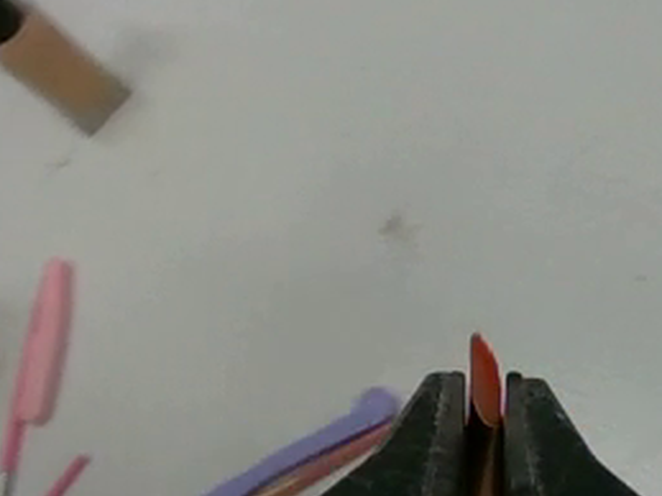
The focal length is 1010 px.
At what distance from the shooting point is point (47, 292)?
1.631ft

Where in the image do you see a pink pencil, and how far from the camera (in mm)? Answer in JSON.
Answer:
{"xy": [42, 343], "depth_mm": 485}

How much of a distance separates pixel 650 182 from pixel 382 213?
0.116 metres

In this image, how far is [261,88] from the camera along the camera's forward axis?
0.495 m

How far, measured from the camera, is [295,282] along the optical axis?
442 millimetres

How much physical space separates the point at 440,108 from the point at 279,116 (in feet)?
0.264

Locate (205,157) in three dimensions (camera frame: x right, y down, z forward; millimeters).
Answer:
(-57, -43, 492)

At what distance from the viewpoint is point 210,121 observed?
500 millimetres

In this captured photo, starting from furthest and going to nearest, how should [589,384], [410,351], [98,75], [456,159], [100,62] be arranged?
[100,62] > [98,75] > [456,159] > [410,351] > [589,384]

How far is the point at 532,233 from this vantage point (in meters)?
0.403

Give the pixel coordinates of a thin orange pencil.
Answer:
(484, 372)

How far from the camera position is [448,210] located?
424 mm

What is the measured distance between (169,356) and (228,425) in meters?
0.046

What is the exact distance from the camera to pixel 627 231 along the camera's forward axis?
386 mm

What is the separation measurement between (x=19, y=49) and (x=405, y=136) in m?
0.179

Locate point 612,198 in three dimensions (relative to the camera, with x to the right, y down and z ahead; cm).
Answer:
(11.3, -2.0, 39.4)

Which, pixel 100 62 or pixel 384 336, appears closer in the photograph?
pixel 384 336

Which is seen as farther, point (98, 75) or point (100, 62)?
point (100, 62)

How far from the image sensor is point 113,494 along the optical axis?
438 mm
